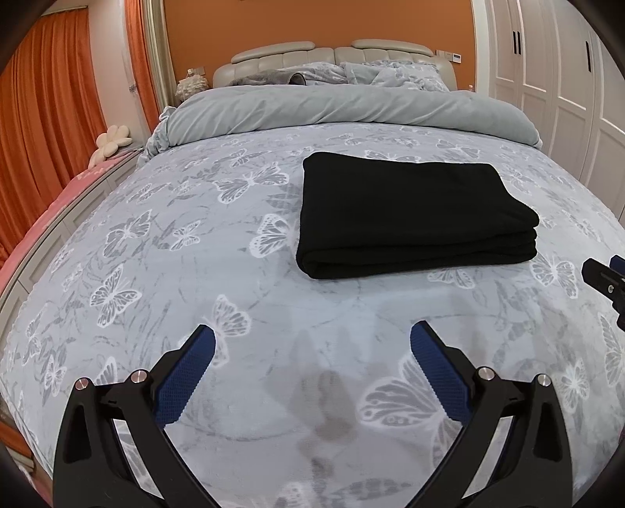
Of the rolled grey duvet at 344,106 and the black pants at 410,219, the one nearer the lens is the black pants.
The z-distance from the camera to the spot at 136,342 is 20 centimetres.
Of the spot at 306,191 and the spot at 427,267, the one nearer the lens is the spot at 427,267.
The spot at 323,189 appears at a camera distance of 28 centimetres.
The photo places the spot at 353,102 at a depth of 74 centimetres.
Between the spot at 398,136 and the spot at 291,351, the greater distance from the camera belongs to the spot at 398,136.
